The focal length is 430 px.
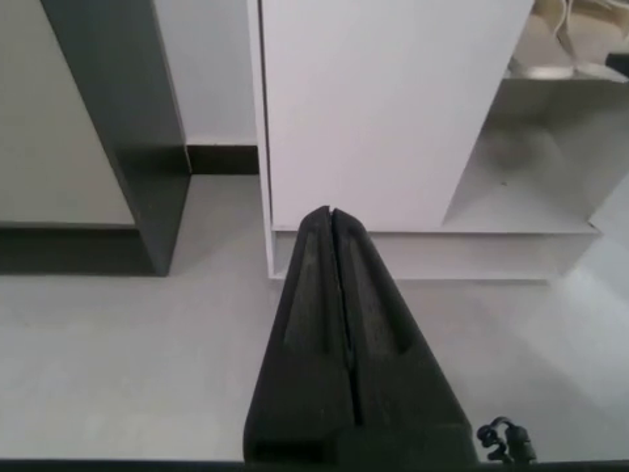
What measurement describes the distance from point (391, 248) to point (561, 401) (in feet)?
1.023

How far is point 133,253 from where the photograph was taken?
0.675 metres

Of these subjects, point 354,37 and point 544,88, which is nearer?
point 354,37

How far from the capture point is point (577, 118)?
2.104ft

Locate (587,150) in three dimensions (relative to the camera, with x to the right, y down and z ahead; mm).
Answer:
(382, -120, 615)

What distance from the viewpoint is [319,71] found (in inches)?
16.01

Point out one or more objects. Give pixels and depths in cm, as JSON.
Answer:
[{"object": "slippers", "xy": [571, 30], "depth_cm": 51.0}]

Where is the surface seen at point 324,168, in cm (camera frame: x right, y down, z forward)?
(1.1, -7.8, 50.0)

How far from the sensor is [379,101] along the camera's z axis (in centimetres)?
43.5

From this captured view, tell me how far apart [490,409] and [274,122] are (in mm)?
461

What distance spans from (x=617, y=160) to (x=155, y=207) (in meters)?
0.621

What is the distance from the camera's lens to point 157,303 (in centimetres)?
64.8

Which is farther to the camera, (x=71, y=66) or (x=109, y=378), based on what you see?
(x=109, y=378)

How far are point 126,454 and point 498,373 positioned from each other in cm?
50.5

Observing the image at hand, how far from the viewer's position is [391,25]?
37.6 cm

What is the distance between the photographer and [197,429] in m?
0.536

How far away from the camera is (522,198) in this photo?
2.051 ft
